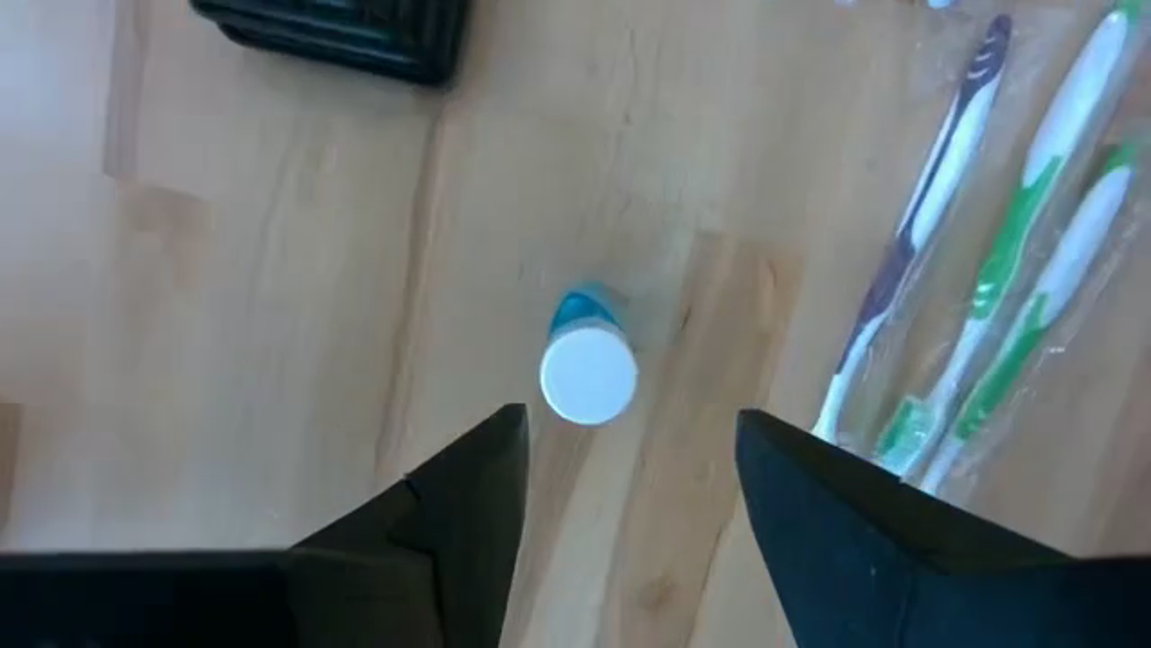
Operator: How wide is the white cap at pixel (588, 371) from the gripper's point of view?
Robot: Around 0.022 meters, I'd say.
